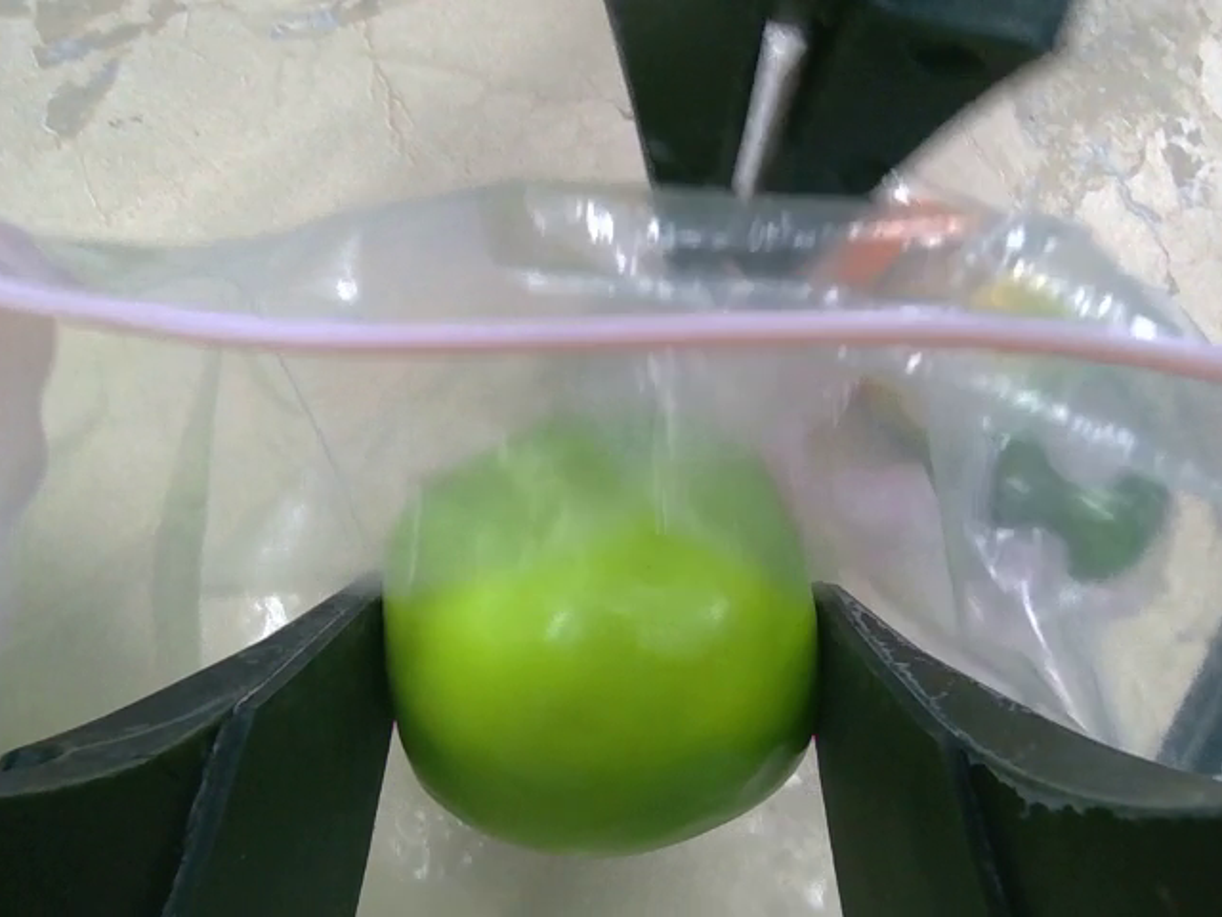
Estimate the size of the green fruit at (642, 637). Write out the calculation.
Real size ≈ 6.4 cm
Endpoints: (386, 637), (816, 637)
Size in the image = 816 − 386 = 430 px
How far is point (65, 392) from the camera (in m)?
0.22
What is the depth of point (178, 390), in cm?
22.5
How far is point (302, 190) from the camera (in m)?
0.26
